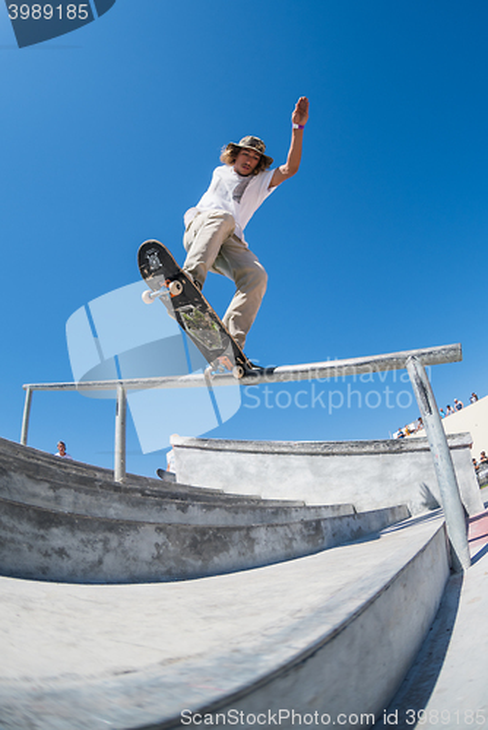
Does the gap between the lens and the rail support post at pixel <441, 465> exceed 2.2 m? True or false? false
Does the gap between the lens and the skateboarder exceed 1.2 m? True or false? true
Does the gap between the lens and the man's hat exceed 2.1 m? True or false? true
